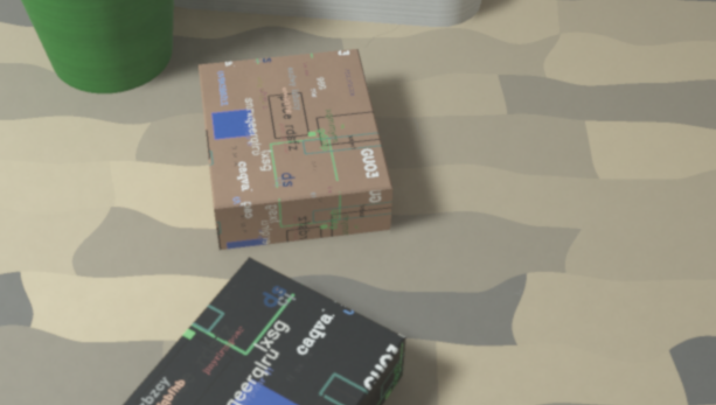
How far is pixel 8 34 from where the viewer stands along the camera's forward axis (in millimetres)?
539

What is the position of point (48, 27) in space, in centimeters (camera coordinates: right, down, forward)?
(-13.7, -7.8, 48.0)

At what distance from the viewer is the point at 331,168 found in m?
0.45

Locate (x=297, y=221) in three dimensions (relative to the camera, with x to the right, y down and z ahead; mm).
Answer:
(-25, 8, 446)

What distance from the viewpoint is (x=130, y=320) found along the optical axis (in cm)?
43.0

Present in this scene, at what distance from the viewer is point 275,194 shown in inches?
17.19

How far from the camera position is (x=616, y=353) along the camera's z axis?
42.4 centimetres

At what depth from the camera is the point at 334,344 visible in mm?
391

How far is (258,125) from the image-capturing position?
0.46 meters

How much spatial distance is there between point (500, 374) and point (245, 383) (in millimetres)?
101

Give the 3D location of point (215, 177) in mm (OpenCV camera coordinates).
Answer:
(-58, -10, 442)

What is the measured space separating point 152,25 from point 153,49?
16mm

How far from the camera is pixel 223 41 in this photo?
53.8 centimetres

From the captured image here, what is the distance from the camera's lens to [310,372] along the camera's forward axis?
383 mm
